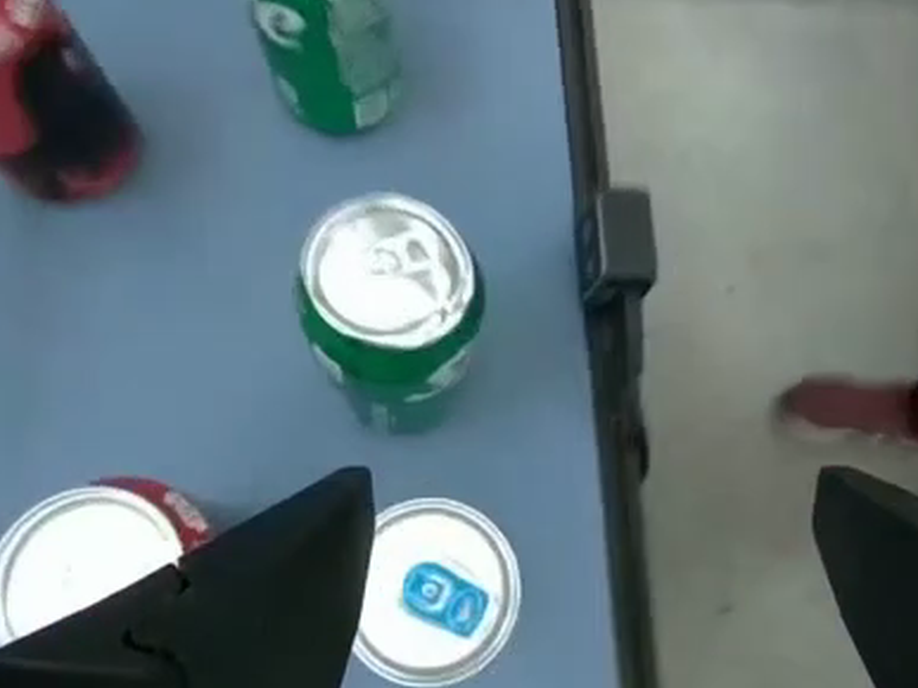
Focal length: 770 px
Question: If the slim can at (107, 530) were turned to face the green can at (387, 281), would it be facing to the right or left in the photo?
(a) right
(b) left
Answer: a

Question: If you scanned the image starting at its right edge, which would you reach last, the slim can at (107, 530) or the green can at (387, 281)?
(a) the slim can
(b) the green can
Answer: a

Question: Looking from the bottom of the picture upward, is the slim can at (107, 530) seen earlier than the green can at (387, 281)?
(a) yes
(b) no
Answer: a

